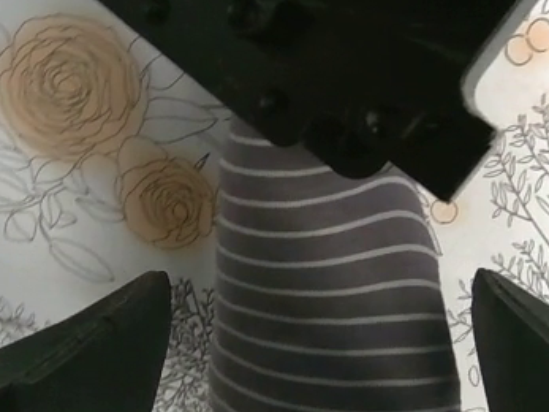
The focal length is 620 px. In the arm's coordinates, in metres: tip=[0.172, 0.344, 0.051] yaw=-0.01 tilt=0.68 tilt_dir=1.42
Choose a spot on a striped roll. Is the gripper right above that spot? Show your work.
Striped roll: pixel (334, 377)
Spot straight below the gripper: (320, 283)
Error right in the picture ≈ 0.000 m
Error up in the picture ≈ -0.012 m
Picture right, in the arm's axes = (cos(yaw), sin(yaw)) = (cos(-0.01), sin(-0.01)) = (1.000, -0.010)
Picture up, in the arm's axes = (-sin(yaw), cos(yaw)) = (0.010, 1.000)
Move = error right × picture right + error up × picture up = 0.000 × (1.000, -0.010) + (-0.012) × (0.010, 1.000) = (0.000, -0.012) m
Target = tip + move = (0.172, 0.344) + (0.000, -0.012) = (0.172, 0.332) m
Length of the move = √(0.000² + (-0.012)²) = 0.012 m
Lined up (within 0.02 m)? 0.012 < 0.02, so yes
